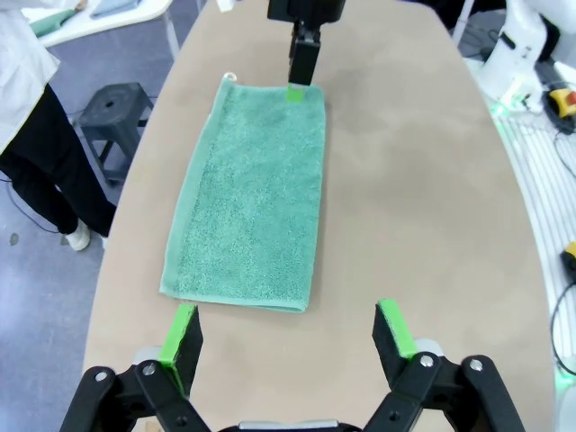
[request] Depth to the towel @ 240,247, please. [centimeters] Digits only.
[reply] 38.1
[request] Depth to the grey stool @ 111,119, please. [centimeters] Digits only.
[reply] 115.0
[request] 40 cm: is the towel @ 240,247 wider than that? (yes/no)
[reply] no
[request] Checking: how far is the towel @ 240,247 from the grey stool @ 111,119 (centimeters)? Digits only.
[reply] 111.0
